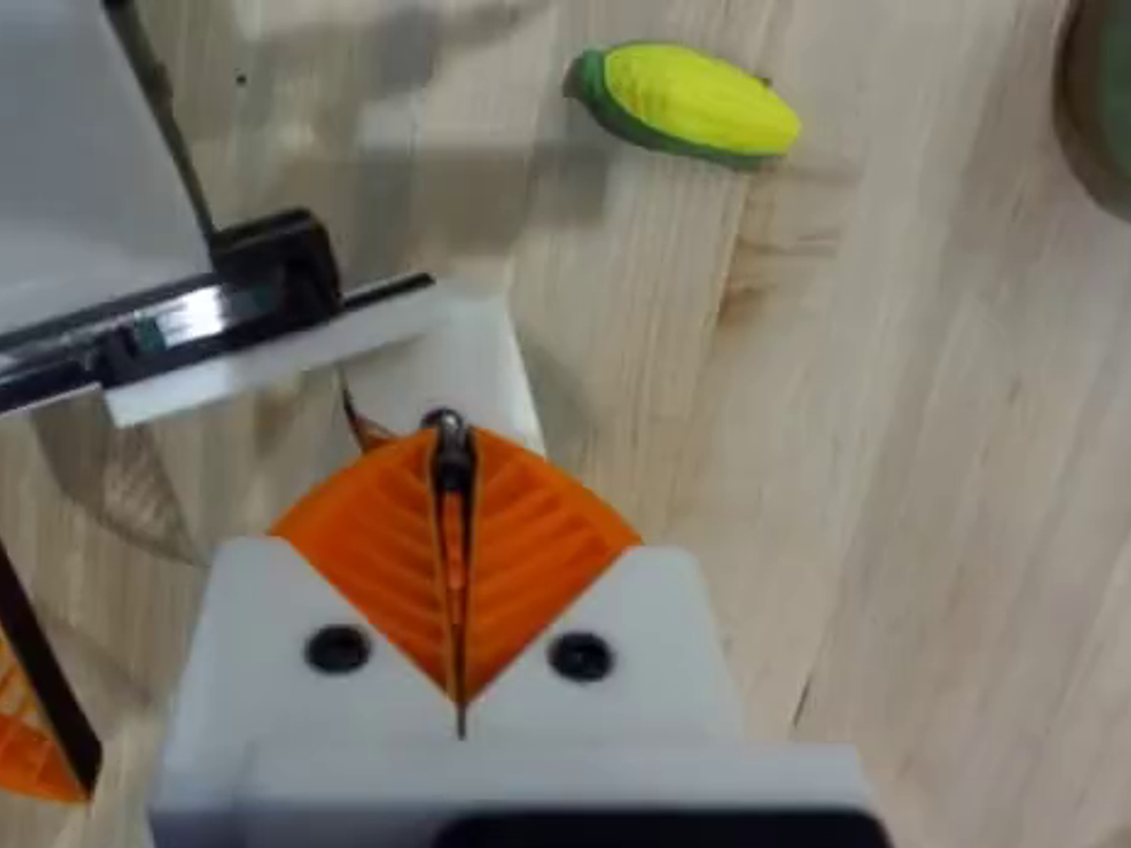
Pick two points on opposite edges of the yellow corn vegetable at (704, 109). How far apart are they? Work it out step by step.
Real size ≈ 9.0 cm
Edge pixels: (573, 66), (795, 140)
Apparent size = √((795 − 573)² + (140 − 66)²) = 234 px
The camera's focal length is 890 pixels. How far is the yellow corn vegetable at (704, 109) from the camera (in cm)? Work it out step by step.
Distance = focal length × real size / apparent size = 890 × 9.0 / 234 = 34.2 cm
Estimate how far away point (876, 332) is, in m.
0.392
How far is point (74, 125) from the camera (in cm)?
11.9
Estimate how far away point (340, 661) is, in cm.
12.5
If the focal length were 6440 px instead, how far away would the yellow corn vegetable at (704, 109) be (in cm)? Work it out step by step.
Distance = focal length × real size / apparent size = 6440 × 9.0 / 234 = 247.7 cm
